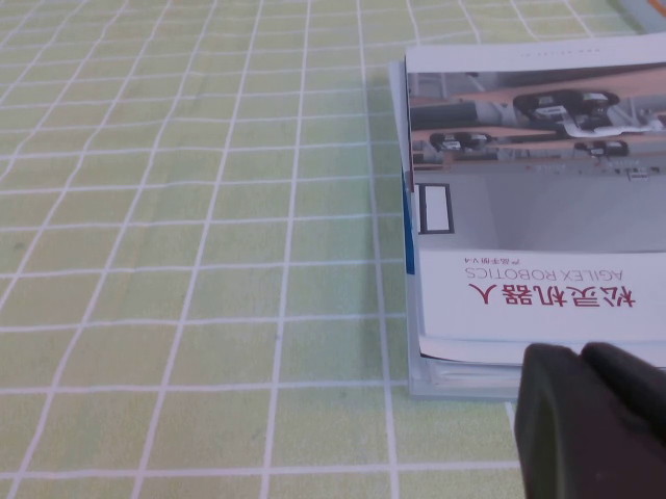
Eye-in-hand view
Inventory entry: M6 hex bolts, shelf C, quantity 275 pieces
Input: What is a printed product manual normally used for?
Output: It is used to learn about a product and how to use it.
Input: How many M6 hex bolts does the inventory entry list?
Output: The entry lists 275 pieces.
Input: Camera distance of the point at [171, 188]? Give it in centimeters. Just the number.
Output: 40.8
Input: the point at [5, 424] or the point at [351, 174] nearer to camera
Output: point at [5, 424]
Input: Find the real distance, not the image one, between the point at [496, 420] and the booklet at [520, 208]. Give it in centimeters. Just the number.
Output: 11.4
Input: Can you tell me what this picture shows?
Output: A stack of printed booklets lies on a pale green surface with a white grid pattern, with part of a dark object at the lower right.
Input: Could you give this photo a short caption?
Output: Stacked booklets on a checked surface
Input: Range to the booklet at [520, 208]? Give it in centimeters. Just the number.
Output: 32.1
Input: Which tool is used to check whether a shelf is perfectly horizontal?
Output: A spirit level
